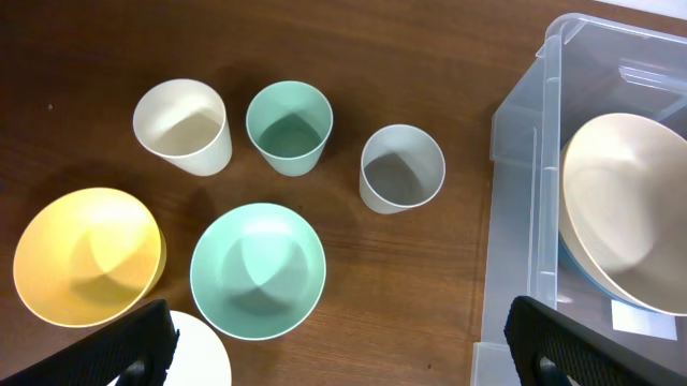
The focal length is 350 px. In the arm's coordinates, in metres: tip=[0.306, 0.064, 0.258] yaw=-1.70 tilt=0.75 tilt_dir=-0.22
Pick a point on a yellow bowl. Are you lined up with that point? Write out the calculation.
Yellow bowl: pixel (91, 253)
Spot straight below the gripper: (320, 302)
Gap right in the picture: about -0.229 m
Gap up in the picture: about 0.044 m
Picture right, in the arm's axes = (cos(yaw), sin(yaw)) = (cos(-1.70), sin(-1.70)) = (-0.129, -0.992)
Picture up, in the arm's axes = (-sin(yaw), cos(yaw)) = (0.992, -0.129)
Move = gap right * picture right + gap up * picture up = -0.229 * (-0.129, -0.992) + 0.044 * (0.992, -0.129) = (0.073, 0.221) m
Goal = tip + move = (0.306, 0.064) + (0.073, 0.221) = (0.379, 0.285) m
Length of the move = sqrt(0.073^2 + 0.221^2) = 0.233 m
Lined up (within 0.02 m)? 0.233 >= 0.02, so no
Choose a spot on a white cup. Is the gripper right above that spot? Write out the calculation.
White cup: pixel (402, 160)
Spot straight below the gripper: (320, 302)
Gap right in the picture: about 0.083 m
Gap up in the picture: about 0.147 m
Picture right, in the arm's axes = (cos(yaw), sin(yaw)) = (cos(-1.70), sin(-1.70)) = (-0.129, -0.992)
Picture up, in the arm's axes = (-sin(yaw), cos(yaw)) = (0.992, -0.129)
Move = gap right * picture right + gap up * picture up = 0.083 * (-0.129, -0.992) + 0.147 * (0.992, -0.129) = (0.135, -0.101) m
Goal = tip + move = (0.306, 0.064) + (0.135, -0.101) = (0.441, -0.037) m
Length of the move = sqrt(0.135^2 + (-0.101)^2) = 0.169 m
Lined up (within 0.02 m)? 0.169 >= 0.02, so no
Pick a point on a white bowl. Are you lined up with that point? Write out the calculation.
White bowl: pixel (624, 157)
Spot straight below the gripper: (320, 302)
Gap right in the picture: about 0.332 m
Gap up in the picture: about 0.156 m
Picture right, in the arm's axes = (cos(yaw), sin(yaw)) = (cos(-1.70), sin(-1.70)) = (-0.129, -0.992)
Picture up, in the arm's axes = (-sin(yaw), cos(yaw)) = (0.992, -0.129)
Move = gap right * picture right + gap up * picture up = 0.332 * (-0.129, -0.992) + 0.156 * (0.992, -0.129) = (0.112, -0.349) m
Goal = tip + move = (0.306, 0.064) + (0.112, -0.349) = (0.418, -0.285) m
Length of the move = sqrt(0.112^2 + (-0.349)^2) = 0.367 m
Lined up (within 0.02 m)? 0.367 >= 0.02, so no
